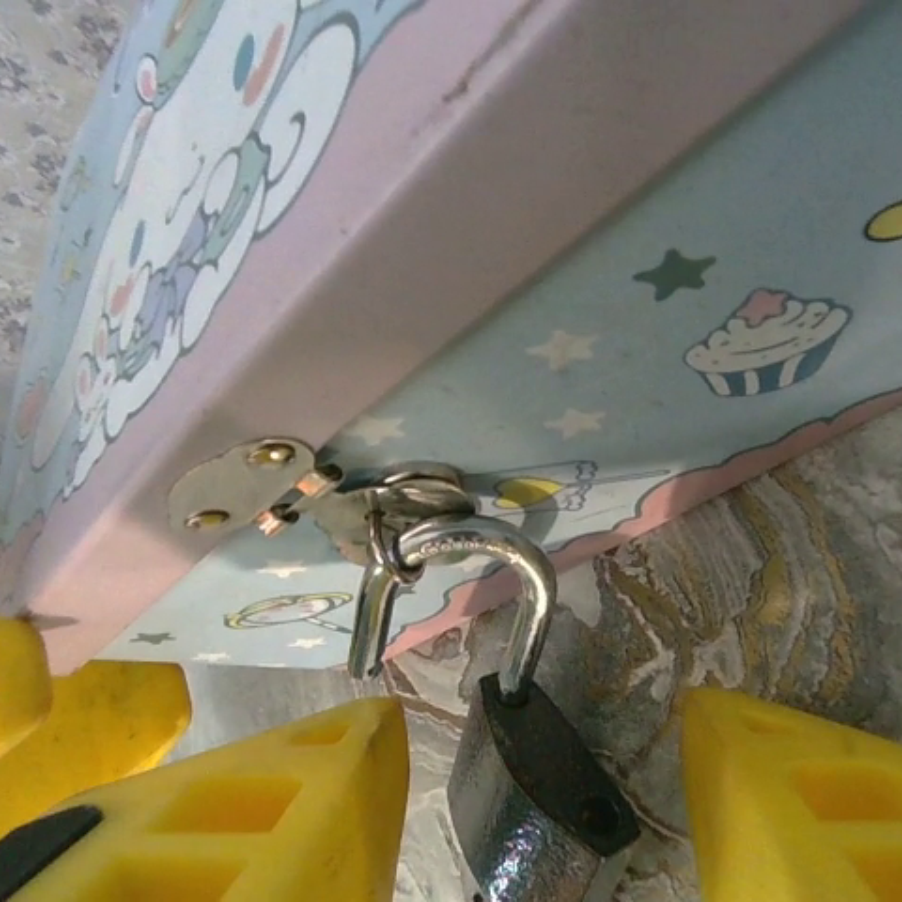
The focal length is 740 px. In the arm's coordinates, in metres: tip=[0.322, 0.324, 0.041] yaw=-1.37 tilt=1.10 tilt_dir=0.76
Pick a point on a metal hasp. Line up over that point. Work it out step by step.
Metal hasp: at (247, 480)
Where the gripper would land: (665, 732)
Offset right in the picture ~ -0.003 m
Offset up in the picture ~ 0.024 m
Picture right, in the arm's axes = (cos(yaw), sin(yaw)) = (cos(-1.37), sin(-1.37)) = (0.199, -0.980)
Picture up, in the arm's axes = (-sin(yaw), cos(yaw)) = (0.980, 0.199)
Move = offset right * picture right + offset up * picture up = -0.003 * (0.199, -0.980) + 0.024 * (0.980, 0.199) = (0.023, 0.008) m
Target = tip + move = (0.322, 0.324) + (0.023, 0.008) = (0.345, 0.332) m
Distance to move = sqrt(0.023**2 + 0.008**2) = 0.024 m
Lined up before the move (within 0.02 m)? 0.024 >= 0.02, so no
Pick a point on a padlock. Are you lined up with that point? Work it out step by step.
Padlock: at (536, 782)
Where the gripper would land: (665, 732)
Offset right in the picture ~ -0.006 m
Offset up in the picture ~ -0.006 m
Picture right, in the arm's axes = (cos(yaw), sin(yaw)) = (cos(-1.37), sin(-1.37)) = (0.199, -0.980)
Picture up, in the arm's axes = (-sin(yaw), cos(yaw)) = (0.980, 0.199)
Move = offset right * picture right + offset up * picture up = -0.006 * (0.199, -0.980) + (-0.006) * (0.980, 0.199) = (-0.007, 0.005) m
Target = tip + move = (0.322, 0.324) + (-0.007, 0.005) = (0.315, 0.329) m
Distance to move = sqrt((-0.007)**2 + 0.005**2) = 0.009 m
Lined up (within 0.02 m)? 0.009 < 0.02, so yes
